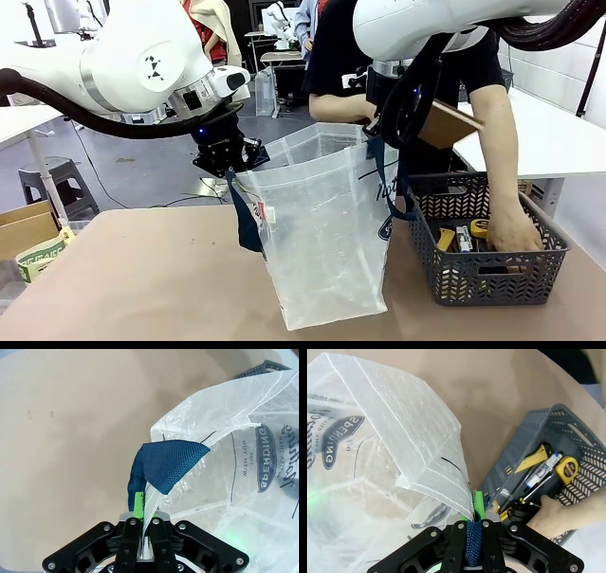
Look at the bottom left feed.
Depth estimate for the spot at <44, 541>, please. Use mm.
339 millimeters
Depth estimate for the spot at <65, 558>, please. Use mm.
75 millimeters
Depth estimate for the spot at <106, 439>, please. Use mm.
345 millimeters
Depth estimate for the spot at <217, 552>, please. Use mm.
84 millimeters
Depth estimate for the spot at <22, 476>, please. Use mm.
304 millimeters
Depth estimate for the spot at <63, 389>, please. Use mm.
300 millimeters
